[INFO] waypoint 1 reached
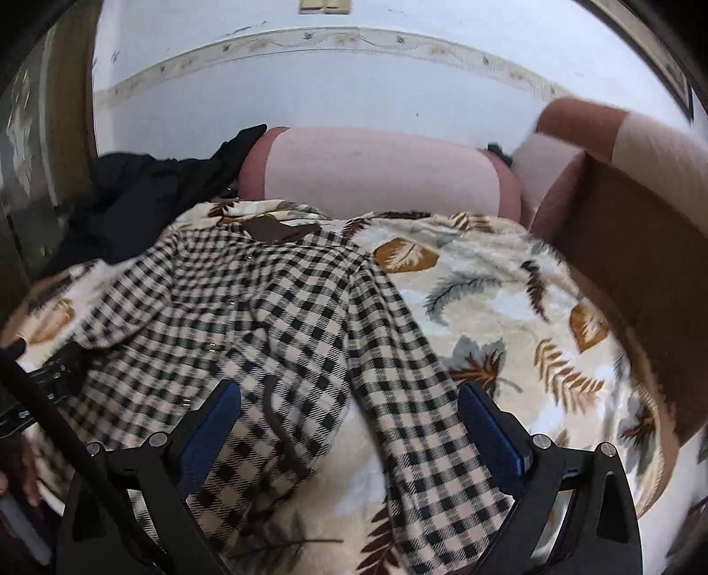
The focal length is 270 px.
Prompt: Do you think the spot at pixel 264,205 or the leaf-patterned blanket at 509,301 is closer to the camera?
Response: The leaf-patterned blanket at 509,301 sits closer.

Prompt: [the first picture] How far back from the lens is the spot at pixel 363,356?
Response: The depth is 0.300 m.

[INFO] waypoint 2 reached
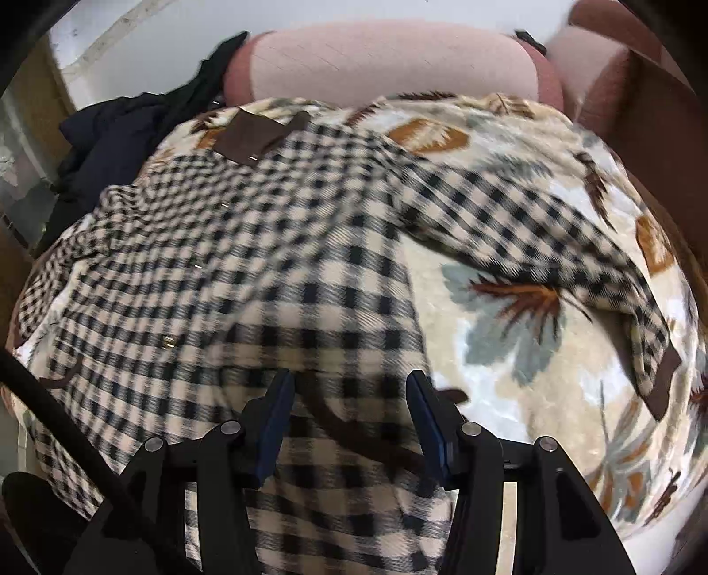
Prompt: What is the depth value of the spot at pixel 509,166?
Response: Depth: 0.288 m.

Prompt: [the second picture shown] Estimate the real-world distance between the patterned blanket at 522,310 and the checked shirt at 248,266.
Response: roughly 0.231 m

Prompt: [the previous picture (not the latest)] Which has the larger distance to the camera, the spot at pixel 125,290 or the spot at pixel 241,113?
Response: Probably the spot at pixel 241,113.

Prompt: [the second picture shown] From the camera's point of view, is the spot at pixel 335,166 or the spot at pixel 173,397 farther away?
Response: My answer is the spot at pixel 335,166.

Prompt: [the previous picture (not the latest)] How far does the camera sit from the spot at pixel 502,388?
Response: Roughly 0.297 m.

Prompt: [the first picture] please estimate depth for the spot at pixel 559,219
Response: Its depth is about 0.623 m.

